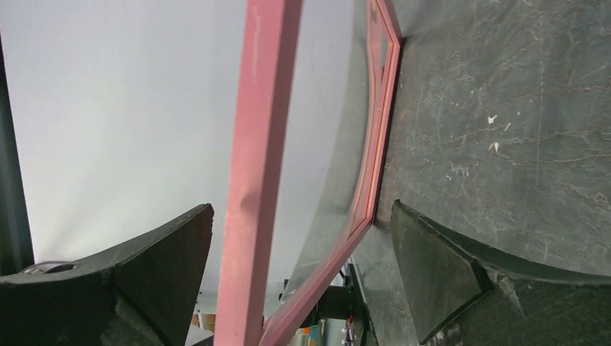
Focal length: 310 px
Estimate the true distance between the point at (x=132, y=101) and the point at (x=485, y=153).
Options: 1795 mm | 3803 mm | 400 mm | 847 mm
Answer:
847 mm
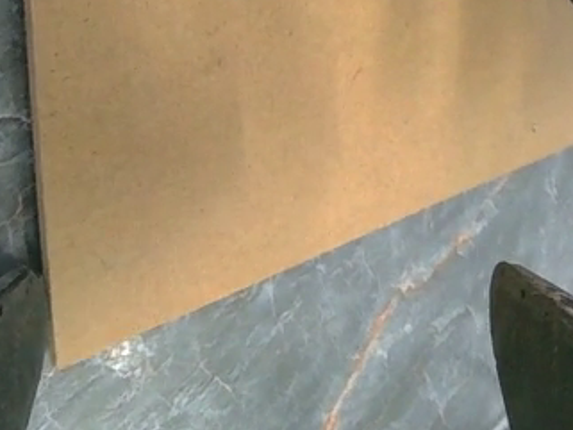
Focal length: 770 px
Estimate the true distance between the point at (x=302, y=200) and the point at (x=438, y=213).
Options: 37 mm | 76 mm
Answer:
76 mm
